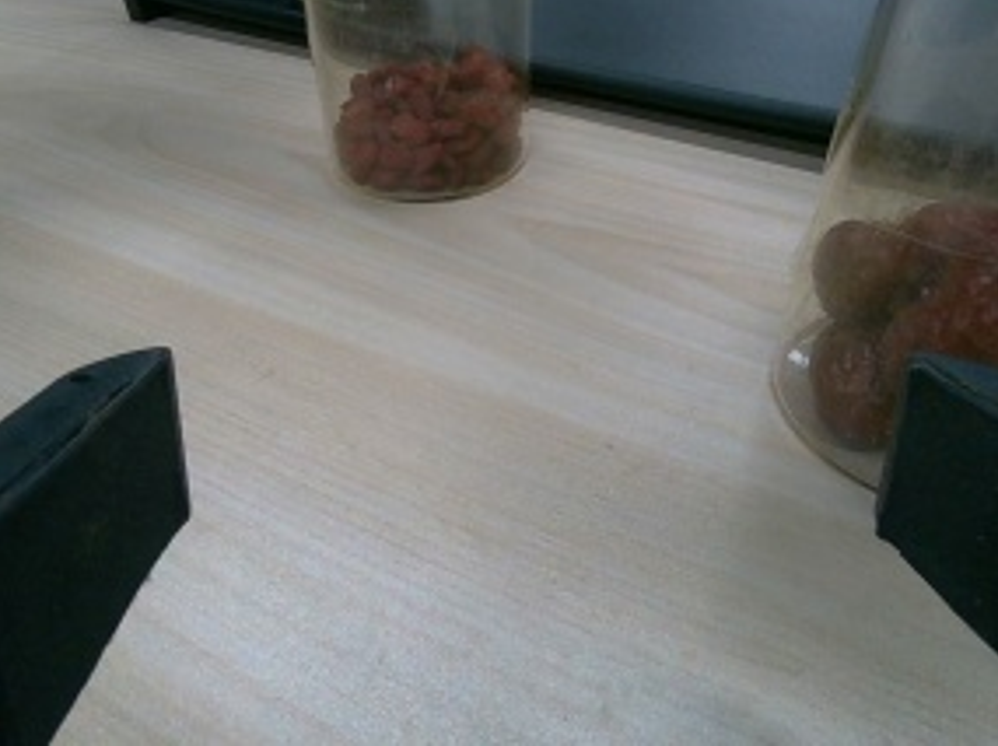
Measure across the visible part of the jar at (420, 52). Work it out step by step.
Real size ~ 6.2 cm
Endpoints: (313, 52), (527, 52)
Size in pixels = 527 - 313 = 214 px
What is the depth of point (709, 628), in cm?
13.0
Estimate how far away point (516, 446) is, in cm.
16.1
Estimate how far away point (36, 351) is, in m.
0.190
